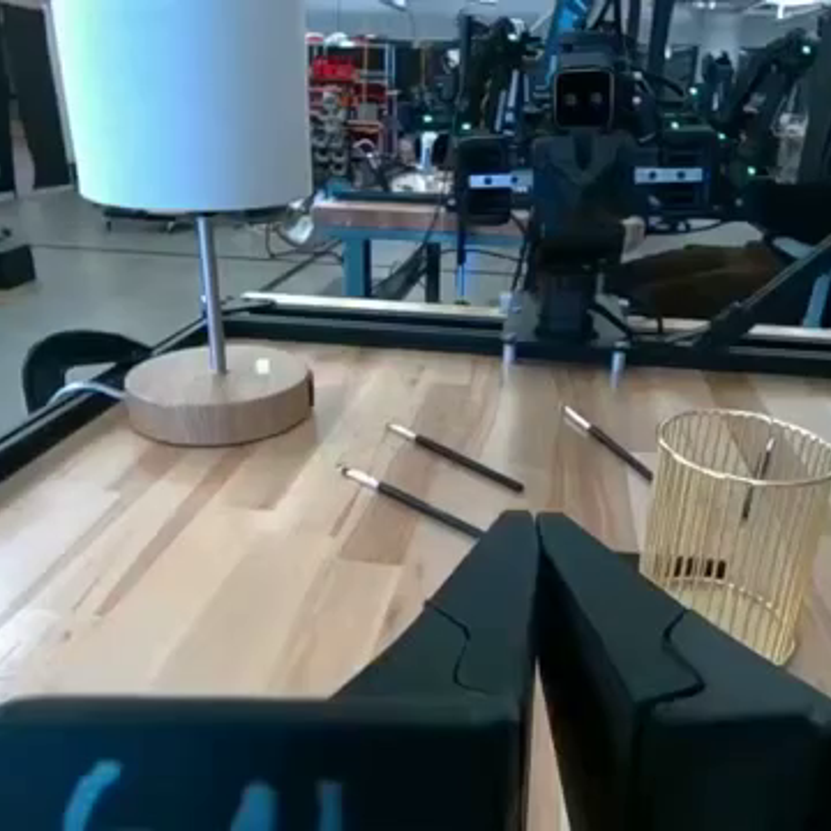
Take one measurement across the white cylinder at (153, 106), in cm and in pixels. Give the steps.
True size ≈ 14.6 cm
Edges: (68, 106), (305, 106)
Size in pixels = 305 - 68 = 237 px
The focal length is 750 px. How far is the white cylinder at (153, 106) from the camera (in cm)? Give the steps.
Depth = focal length × true size / size in pixels = 750 × 14.6 / 237 = 46.2 cm
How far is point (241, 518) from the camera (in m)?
0.46
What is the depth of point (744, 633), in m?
0.34
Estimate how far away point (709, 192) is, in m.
0.54
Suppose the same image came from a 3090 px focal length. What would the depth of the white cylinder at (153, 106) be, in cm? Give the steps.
Depth = focal length × true size / size in pixels = 3090 × 14.6 / 237 = 190.4 cm
